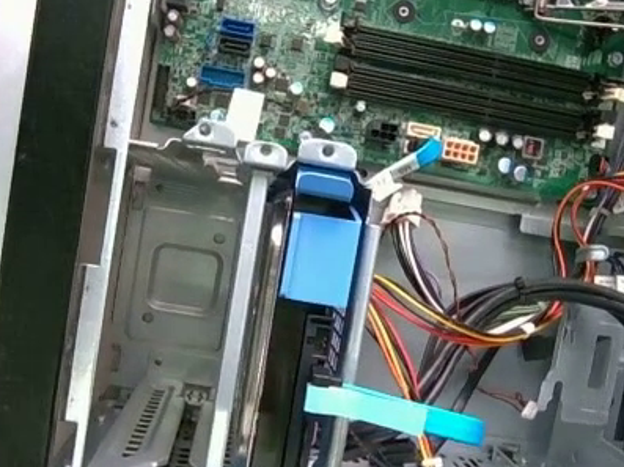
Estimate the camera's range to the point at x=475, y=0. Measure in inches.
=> Around 13.0 in
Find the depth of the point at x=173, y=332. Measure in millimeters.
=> Around 334 mm
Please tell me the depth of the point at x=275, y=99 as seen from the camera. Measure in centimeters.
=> Around 32.0 cm
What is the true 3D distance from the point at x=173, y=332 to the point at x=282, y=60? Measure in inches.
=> Around 6.1 in
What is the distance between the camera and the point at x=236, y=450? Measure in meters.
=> Around 0.193 m
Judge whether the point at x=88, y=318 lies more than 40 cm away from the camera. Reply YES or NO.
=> NO
